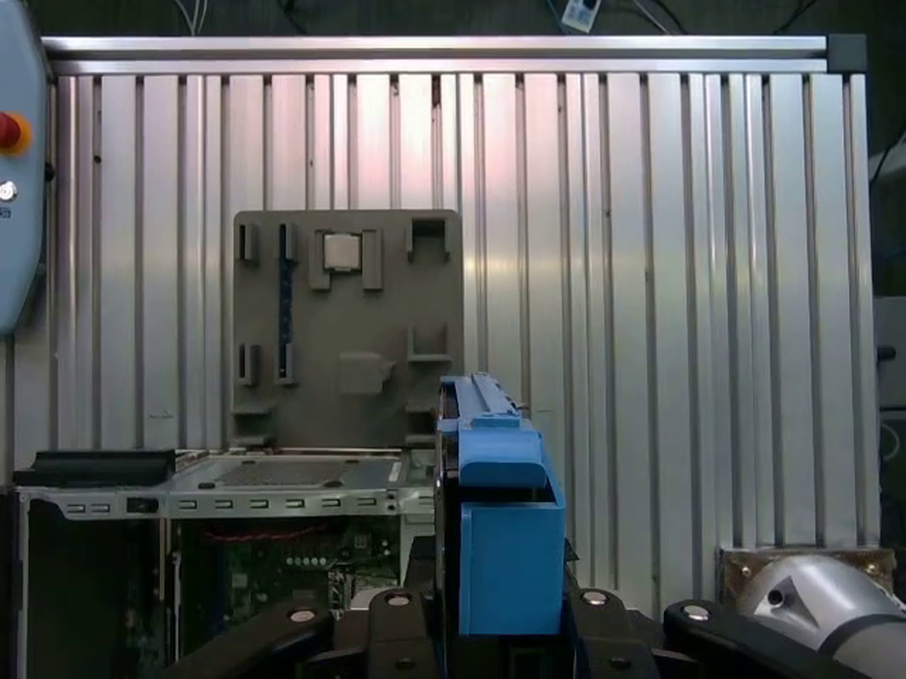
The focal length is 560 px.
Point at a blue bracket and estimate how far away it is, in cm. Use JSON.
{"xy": [496, 522], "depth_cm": 10.8}
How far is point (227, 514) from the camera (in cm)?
34.4
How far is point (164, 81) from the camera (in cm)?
52.6
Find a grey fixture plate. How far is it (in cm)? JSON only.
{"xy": [347, 324], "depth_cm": 51.5}
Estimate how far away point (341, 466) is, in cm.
42.0
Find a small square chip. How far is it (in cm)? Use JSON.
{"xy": [339, 252], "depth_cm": 50.7}
